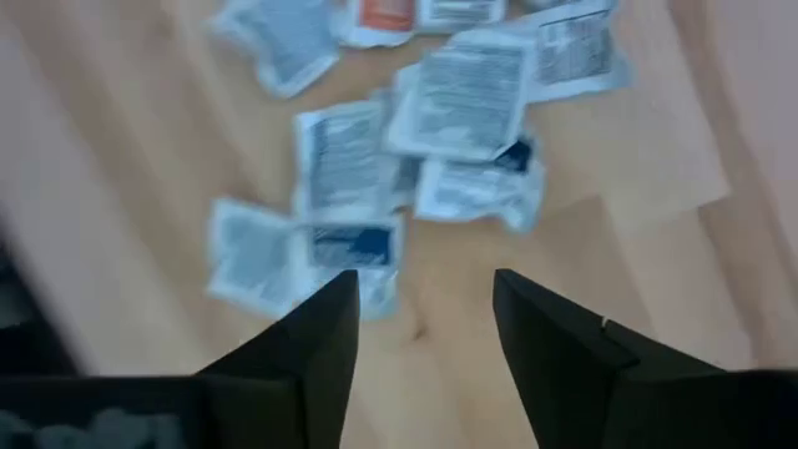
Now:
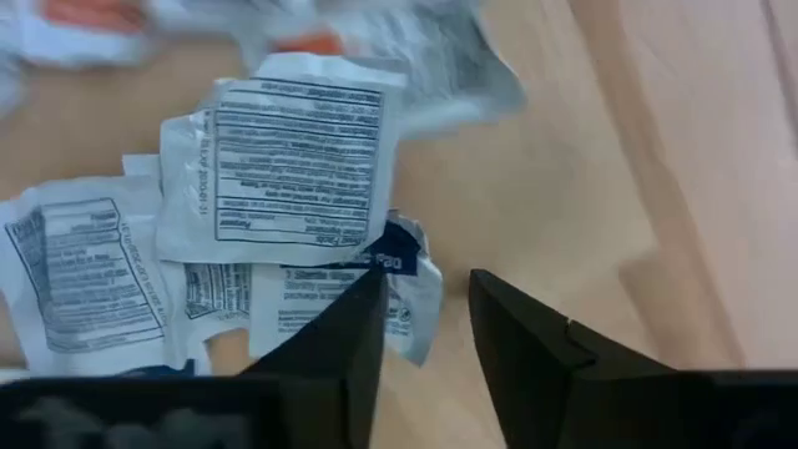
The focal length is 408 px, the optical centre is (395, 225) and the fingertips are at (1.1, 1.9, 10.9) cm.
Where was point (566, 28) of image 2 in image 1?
[665, 26]
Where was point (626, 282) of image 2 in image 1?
[703, 219]
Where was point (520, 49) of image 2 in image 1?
[633, 42]
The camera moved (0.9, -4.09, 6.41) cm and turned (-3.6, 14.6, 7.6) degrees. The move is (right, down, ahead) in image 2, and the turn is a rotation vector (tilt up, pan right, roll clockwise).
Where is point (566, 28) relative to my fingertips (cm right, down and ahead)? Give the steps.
Match in image 1: (665, 26)
Lens distortion: too large to triangulate
Estimated depth ≈ 9.0 cm
Right of the camera = (x − centre x) × depth / focal length = (566 − 395) × 9.0 / 408 = 3.8 cm
Down from the camera = (y − centre y) × depth / focal length = (28 − 225) × 9.0 / 408 = -4.3 cm
Offset = (right, down, depth) − fingertips = (3.8, -4.3, 9.0) − (1.1, 1.9, 10.9) = (2.7, -6.2, -1.9) cm
Between the fingers? no
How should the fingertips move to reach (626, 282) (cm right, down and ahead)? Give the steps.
Match in image 1: (703, 219)
Lens distortion: small
With the camera's turn undone = (703, 219) rotated by (3.6, -14.6, -7.6) degrees = (560, 167)
Disparity in y = 167 − 282 = -115 px
Pixels from centre = 167 − 225 = -58 px
Depth = (focal length × move down − pixels from centre × move ahead) / disparity = (408 × (-4.09) − (-58) × 6.41) / (-115) = (-1668.72 − (-371.78)) / (-115) = -1296.94 / (-115) = 11.3 cm
Right of the camera = (x − centre x) × depth / focal length = (626 − 395) × 11.3 / 408 = 6.4 cm
Down from the camera = (y − centre y) × depth / focal length = (282 − 225) × 11.3 / 408 = 1.6 cm
Offset = (right, down, depth) − fingertips = (6.4, 1.6, 11.3) − (1.1, 1.9, 10.9) = (5.3, -0.3, 0.4) cm
Between the fingers? no
